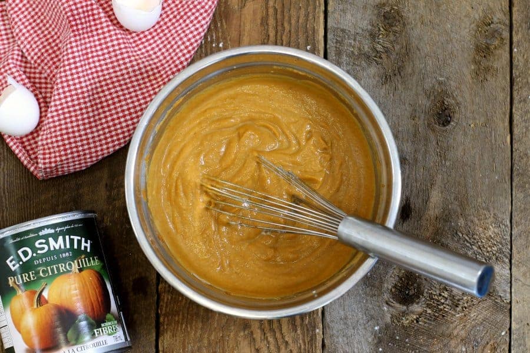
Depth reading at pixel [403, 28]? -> 31.0 inches
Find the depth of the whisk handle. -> 23.0 inches
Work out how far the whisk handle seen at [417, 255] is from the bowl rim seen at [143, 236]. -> 9.6 inches
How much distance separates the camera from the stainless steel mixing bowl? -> 28.2 inches
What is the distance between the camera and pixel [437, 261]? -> 22.8 inches
